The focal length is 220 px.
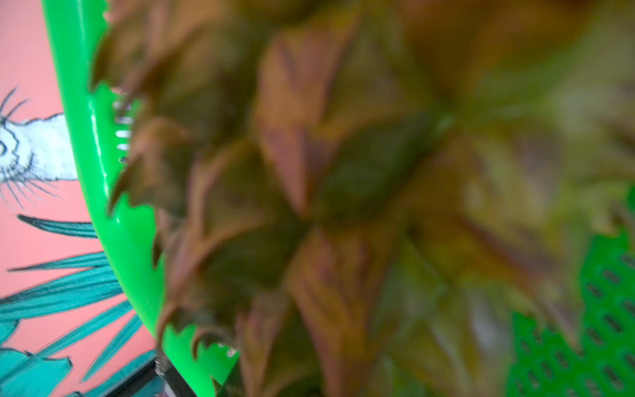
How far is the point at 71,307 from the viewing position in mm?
285

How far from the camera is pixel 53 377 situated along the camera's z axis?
0.322 metres

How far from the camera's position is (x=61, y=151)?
20.0 centimetres

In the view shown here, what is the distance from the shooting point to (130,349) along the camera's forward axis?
425 mm

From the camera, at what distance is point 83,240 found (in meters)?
0.254

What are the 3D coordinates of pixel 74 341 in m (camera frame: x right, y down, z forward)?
(-0.344, 0.183, 0.316)

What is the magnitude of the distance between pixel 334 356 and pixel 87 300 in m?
0.404

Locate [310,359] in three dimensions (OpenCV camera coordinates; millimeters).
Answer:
(-1, 39, 59)

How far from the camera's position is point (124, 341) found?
401 millimetres

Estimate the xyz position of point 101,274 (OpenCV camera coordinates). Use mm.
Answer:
(-281, 87, 293)

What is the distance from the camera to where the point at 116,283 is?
31.9 centimetres

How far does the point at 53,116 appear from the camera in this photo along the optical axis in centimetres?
18.5

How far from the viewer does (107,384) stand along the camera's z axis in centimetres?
43.1

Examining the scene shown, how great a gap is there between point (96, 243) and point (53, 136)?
129 millimetres
